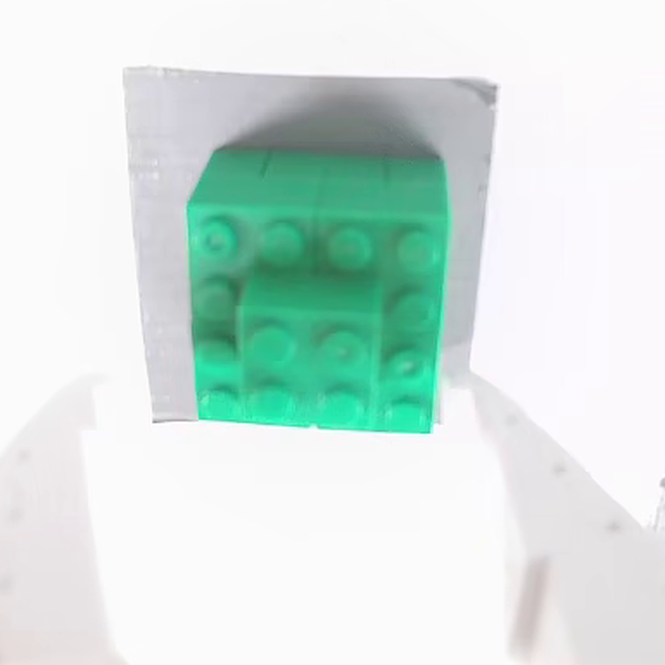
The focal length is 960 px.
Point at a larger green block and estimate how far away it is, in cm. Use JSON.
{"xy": [318, 251], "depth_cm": 11.3}
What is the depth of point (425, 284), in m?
0.115
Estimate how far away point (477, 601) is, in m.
0.166
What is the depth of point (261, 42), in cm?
12.4
